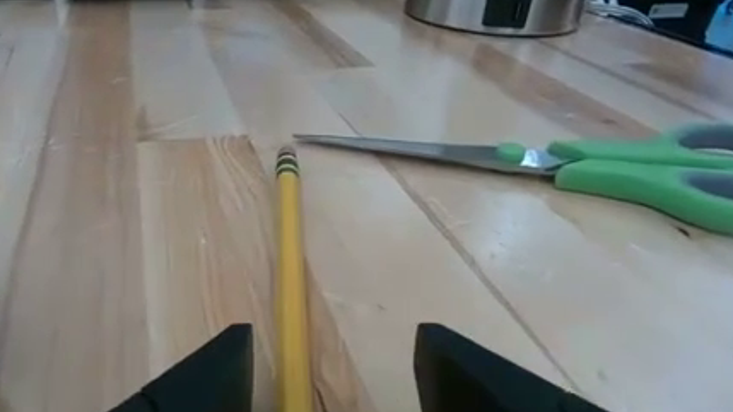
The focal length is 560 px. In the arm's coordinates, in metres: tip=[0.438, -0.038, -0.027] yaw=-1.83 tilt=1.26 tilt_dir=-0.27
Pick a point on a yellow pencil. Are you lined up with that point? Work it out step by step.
Yellow pencil: pixel (293, 318)
Where the gripper would land if it went straight down: (331, 401)
Offset right in the image ≈ -0.009 m
Offset up in the image ≈ 0.020 m
Image right, in the arm's axes = (cos(yaw), sin(yaw)) = (cos(-1.83), sin(-1.83)) = (-0.256, -0.967)
Image up, in the arm's axes = (-sin(yaw), cos(yaw)) = (0.967, -0.256)
Move = offset right × image right + offset up × image up = -0.009 × (-0.256, -0.967) + 0.020 × (0.967, -0.256) = (0.022, 0.004) m
New position = tip + move = (0.438, -0.038) + (0.022, 0.004) = (0.460, -0.034) m
Distance to move = √(0.022² + 0.004²) = 0.022 m
Lined up (within 0.02 m)? 0.022 ≥ 0.02, so no
